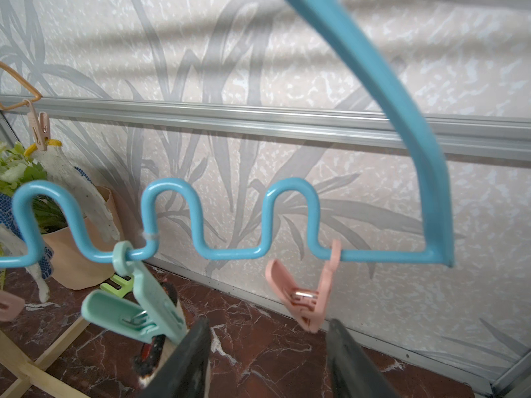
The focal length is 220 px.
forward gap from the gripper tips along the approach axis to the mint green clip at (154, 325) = 0.5in
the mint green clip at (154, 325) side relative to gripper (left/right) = left
